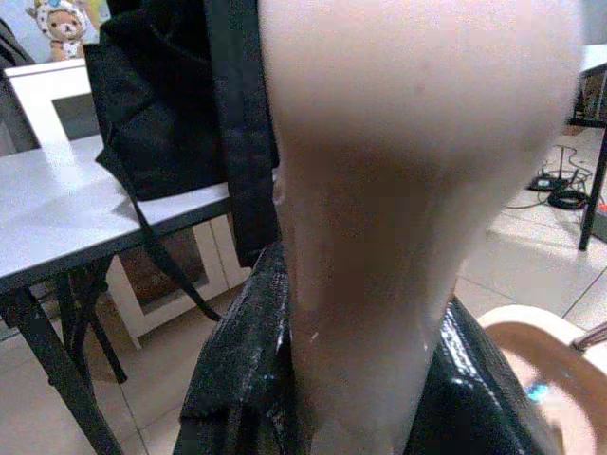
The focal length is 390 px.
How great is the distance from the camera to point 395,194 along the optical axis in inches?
1.91

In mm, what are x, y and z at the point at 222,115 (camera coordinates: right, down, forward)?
(-78, -104, 357)

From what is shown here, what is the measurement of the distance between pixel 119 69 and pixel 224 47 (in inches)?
5.99

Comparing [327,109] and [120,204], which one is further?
[120,204]

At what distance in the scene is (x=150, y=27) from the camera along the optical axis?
0.38 metres

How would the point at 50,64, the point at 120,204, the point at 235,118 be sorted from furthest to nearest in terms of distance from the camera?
1. the point at 50,64
2. the point at 120,204
3. the point at 235,118

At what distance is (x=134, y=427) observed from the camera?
3.026ft

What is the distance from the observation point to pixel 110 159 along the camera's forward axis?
422mm

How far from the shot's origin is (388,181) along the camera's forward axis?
0.05 m

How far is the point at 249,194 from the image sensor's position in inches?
15.47

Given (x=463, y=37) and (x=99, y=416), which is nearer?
(x=463, y=37)

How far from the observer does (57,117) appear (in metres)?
0.93

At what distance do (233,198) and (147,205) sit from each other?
5.44 inches

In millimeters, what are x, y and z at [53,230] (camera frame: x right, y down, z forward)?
(-295, 3, 449)

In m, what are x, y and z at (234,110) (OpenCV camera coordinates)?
(-0.067, -0.110, 0.362)

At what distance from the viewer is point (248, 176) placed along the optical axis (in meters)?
0.39

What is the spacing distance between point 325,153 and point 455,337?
35 millimetres

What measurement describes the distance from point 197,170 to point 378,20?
1.474 feet

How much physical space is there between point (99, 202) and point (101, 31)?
8.18 inches

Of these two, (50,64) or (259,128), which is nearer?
(259,128)

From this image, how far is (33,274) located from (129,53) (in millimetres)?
250

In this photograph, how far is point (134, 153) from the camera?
0.44m

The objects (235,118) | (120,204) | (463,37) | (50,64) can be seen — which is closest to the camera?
(463,37)
